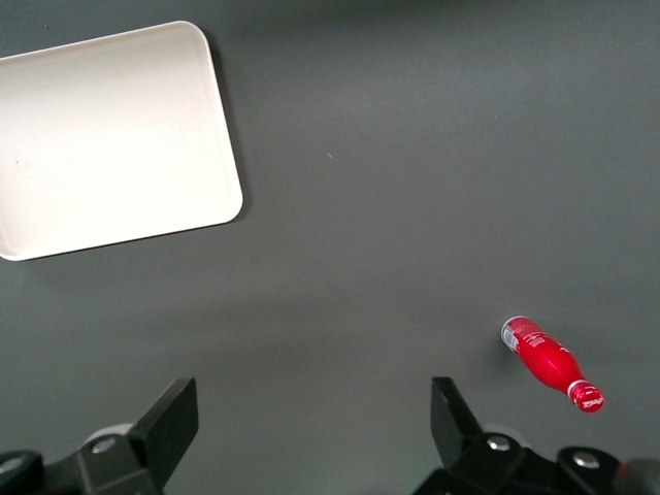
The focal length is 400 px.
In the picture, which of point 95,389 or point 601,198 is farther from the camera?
point 95,389

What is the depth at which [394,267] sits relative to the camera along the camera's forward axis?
576 millimetres

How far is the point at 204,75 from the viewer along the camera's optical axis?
20.84 inches

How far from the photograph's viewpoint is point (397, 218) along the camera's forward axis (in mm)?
563

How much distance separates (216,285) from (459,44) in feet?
1.548

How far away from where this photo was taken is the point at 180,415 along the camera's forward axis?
12.8 cm

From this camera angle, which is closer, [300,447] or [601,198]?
[601,198]

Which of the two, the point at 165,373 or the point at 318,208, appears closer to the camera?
the point at 318,208

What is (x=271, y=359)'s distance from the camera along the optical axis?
60.3cm

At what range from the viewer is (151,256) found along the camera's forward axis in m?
0.575

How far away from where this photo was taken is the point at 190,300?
1.926ft

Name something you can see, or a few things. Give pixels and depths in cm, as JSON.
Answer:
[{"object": "bottle", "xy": [549, 363], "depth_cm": 47.0}]

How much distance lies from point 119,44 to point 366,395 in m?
0.608

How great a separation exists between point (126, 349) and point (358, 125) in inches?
18.86

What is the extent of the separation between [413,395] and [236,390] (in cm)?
27.3

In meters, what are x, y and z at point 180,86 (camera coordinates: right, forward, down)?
(-0.207, 0.532, -0.218)

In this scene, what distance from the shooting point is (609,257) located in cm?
57.1

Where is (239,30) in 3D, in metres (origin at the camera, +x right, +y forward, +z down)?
(-0.125, 0.519, -0.287)
